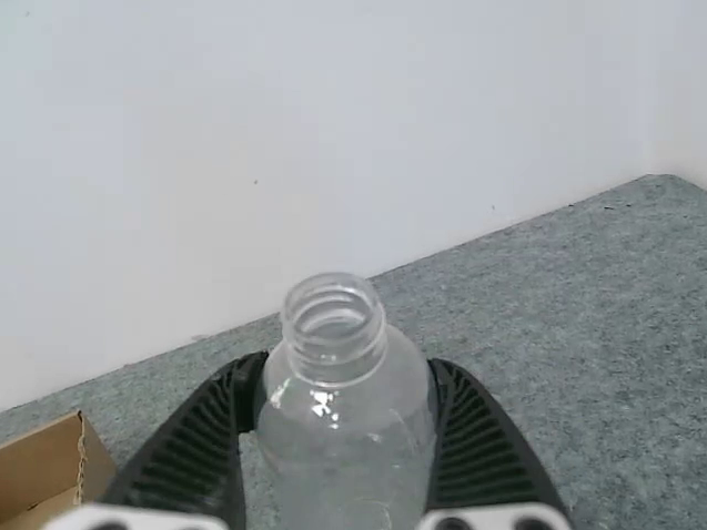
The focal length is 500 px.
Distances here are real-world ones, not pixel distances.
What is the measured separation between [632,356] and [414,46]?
31.0 cm

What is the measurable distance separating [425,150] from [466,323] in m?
0.18

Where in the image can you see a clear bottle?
(335, 426)

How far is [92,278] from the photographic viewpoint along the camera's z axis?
1.472 feet

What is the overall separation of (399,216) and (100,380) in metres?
0.33

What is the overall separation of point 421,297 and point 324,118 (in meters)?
0.19

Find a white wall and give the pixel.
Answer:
[331, 132]

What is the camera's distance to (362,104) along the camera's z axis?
453mm

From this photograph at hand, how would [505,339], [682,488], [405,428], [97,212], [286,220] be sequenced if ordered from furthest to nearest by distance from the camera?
1. [286,220]
2. [97,212]
3. [505,339]
4. [682,488]
5. [405,428]

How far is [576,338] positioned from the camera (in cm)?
36.2

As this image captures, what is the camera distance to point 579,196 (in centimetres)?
56.1

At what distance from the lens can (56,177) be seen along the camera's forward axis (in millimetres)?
411

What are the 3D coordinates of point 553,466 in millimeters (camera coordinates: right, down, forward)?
(110, 111, 275)

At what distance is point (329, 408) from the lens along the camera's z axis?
4.43 inches

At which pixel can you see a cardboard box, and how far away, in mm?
(42, 470), 335 mm

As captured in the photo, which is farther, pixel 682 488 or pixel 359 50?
pixel 359 50

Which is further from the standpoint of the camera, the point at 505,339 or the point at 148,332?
the point at 148,332

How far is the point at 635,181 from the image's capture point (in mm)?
572

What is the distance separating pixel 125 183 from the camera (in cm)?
42.6

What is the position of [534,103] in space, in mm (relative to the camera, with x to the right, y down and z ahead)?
(181, -162, 498)
